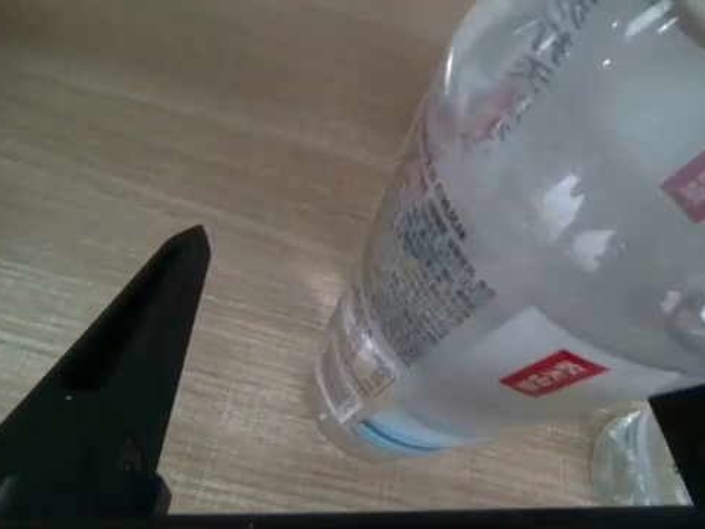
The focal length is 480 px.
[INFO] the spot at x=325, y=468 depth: 0.175 metres.
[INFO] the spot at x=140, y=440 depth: 0.082 metres.
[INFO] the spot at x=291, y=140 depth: 0.237 metres.
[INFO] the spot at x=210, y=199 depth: 0.215 metres.
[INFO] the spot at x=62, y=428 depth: 0.068 metres.
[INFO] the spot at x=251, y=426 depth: 0.176 metres.
